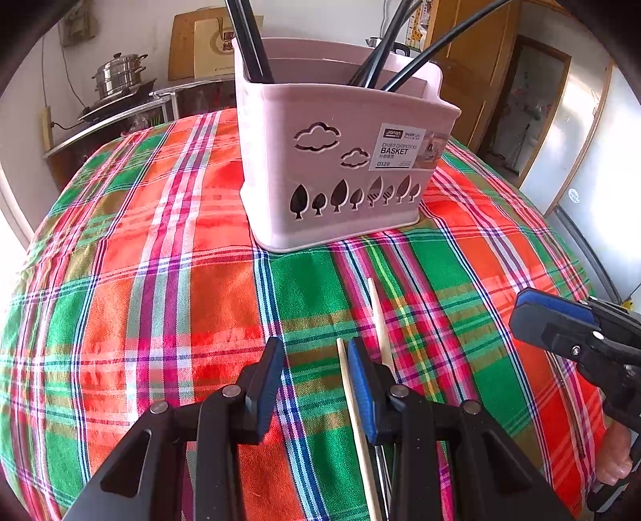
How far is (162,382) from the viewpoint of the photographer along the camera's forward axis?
0.104 metres

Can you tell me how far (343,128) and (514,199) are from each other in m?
0.348

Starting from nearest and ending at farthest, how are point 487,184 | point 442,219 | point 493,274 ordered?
point 493,274, point 442,219, point 487,184

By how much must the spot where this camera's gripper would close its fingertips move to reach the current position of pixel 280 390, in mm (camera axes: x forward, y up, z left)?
(-16, -20, 18)

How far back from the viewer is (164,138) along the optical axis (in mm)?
286

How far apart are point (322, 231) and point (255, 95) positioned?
104 millimetres

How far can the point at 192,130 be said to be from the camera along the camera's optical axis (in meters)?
0.301

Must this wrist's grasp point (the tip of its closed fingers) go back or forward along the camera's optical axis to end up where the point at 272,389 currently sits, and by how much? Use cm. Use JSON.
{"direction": "back", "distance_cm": 4.2}

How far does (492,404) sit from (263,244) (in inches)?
7.47

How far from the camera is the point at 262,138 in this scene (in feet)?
0.354

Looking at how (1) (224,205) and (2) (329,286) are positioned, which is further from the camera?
(1) (224,205)

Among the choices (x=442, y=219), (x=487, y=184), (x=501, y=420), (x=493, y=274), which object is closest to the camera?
(x=501, y=420)

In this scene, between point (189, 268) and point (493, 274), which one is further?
point (493, 274)

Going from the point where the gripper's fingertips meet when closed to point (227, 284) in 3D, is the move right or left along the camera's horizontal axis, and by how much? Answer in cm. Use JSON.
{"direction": "left", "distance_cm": 5.5}

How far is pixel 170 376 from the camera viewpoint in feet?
0.350

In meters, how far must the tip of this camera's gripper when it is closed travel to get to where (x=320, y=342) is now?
0.002

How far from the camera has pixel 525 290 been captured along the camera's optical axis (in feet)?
0.334

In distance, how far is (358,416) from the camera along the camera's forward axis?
0.358 ft

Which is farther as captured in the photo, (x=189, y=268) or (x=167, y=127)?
(x=167, y=127)

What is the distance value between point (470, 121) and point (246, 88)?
5.825 feet

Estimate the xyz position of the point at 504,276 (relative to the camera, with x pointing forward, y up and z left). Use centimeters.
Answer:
(17.8, 0.4, -17.1)

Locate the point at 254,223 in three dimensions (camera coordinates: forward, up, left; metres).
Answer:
(0.174, 0.042, 0.047)

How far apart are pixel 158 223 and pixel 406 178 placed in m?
0.200

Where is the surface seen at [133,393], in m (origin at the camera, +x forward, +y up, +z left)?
(0.095, -0.061, 0.100)

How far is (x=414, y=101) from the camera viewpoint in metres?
0.107

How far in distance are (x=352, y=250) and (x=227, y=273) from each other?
87 mm

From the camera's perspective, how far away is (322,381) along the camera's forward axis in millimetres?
119
